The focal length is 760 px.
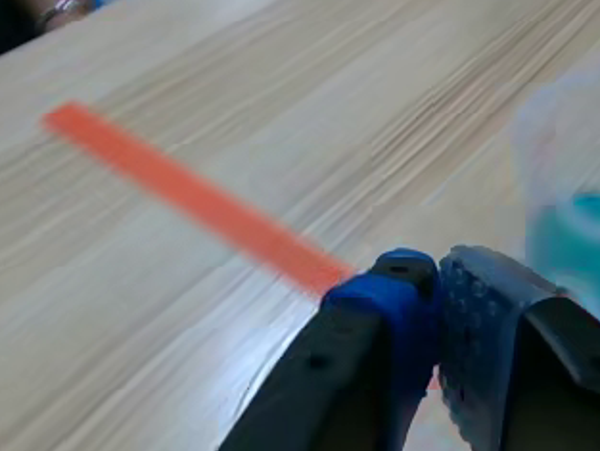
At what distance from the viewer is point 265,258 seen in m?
0.32

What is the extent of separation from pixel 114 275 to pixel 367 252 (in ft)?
0.34

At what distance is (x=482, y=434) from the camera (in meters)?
0.10

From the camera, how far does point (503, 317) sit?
0.296 ft

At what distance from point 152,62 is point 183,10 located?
5.7 cm

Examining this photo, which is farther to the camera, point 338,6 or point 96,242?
point 338,6

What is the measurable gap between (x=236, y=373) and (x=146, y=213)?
0.10 m

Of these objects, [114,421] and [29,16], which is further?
[29,16]

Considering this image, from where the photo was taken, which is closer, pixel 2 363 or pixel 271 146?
pixel 2 363

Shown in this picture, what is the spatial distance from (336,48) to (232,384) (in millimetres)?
222

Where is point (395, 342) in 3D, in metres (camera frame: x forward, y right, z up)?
(0.095, 0.012, -0.015)

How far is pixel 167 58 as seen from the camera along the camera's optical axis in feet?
1.40

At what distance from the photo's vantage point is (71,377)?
280mm

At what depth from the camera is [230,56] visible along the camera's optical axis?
424mm

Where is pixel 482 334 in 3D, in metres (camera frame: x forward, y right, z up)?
(0.095, 0.023, -0.014)

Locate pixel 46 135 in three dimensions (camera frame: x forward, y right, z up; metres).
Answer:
(0.381, -0.122, 0.043)

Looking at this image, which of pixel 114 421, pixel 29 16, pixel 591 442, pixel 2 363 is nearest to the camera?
pixel 591 442

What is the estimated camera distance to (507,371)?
8.9cm

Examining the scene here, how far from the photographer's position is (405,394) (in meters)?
0.10

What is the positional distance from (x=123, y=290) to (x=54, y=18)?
17.23 inches

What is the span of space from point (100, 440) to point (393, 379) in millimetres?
190

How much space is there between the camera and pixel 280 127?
0.38 m

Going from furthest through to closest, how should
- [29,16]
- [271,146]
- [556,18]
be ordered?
[29,16] → [556,18] → [271,146]
